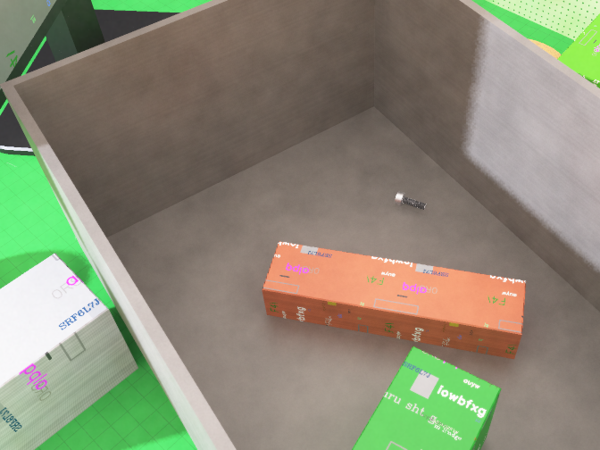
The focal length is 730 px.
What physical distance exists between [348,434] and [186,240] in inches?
8.37

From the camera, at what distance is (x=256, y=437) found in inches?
19.10

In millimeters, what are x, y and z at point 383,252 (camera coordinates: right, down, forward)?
(66, 22, 575)

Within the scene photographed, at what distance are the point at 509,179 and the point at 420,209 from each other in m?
0.082

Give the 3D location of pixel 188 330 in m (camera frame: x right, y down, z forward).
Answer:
(-0.082, 0.078, 0.542)

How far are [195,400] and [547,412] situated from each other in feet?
0.880

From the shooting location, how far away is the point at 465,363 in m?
0.507

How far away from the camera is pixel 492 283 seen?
507 mm

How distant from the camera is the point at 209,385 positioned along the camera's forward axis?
0.512m

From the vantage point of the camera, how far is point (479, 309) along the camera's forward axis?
1.622 feet

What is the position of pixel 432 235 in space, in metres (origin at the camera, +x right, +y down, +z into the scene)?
(0.107, 0.008, 0.582)

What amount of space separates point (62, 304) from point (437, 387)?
9.53 inches

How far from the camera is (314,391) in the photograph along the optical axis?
19.79 inches

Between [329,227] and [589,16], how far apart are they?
482 mm

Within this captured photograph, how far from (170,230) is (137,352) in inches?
4.42

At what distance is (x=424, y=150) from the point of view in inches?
25.21

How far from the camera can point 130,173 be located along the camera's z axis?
57.5 cm

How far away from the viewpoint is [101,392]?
0.512 metres
